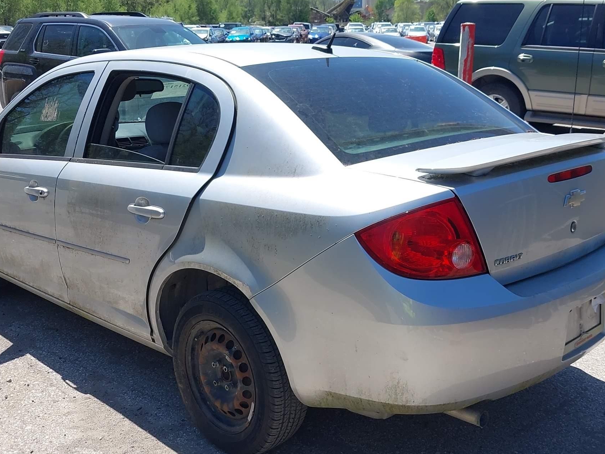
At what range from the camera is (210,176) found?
10.7ft

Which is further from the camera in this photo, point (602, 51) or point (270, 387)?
point (602, 51)

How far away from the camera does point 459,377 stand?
8.81 feet

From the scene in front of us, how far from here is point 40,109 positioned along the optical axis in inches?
179

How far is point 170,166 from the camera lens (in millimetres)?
3491

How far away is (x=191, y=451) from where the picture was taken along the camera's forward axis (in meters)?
3.38

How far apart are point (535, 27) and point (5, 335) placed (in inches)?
344

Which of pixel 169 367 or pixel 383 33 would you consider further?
pixel 383 33

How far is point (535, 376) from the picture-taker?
2.92 metres

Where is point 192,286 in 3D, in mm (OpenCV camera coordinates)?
(-508, 277, 3529)

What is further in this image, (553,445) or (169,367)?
(169,367)

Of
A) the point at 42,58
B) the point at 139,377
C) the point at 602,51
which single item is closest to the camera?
the point at 139,377

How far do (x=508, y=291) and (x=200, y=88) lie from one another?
1.67 meters

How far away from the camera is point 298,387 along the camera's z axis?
2921 millimetres

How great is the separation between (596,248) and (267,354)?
1501 mm

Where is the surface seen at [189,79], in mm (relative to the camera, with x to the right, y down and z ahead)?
(-526, -687, 3585)

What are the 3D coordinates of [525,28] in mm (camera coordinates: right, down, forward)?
(3172, -2816, 10901)

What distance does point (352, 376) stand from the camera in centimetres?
277

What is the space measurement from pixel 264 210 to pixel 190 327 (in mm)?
687

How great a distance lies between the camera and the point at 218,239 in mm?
3137

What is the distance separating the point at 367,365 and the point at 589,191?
1.26 m

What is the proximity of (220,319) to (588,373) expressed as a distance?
2.14 m

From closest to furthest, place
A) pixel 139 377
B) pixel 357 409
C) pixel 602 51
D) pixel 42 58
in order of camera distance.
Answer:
pixel 357 409
pixel 139 377
pixel 602 51
pixel 42 58
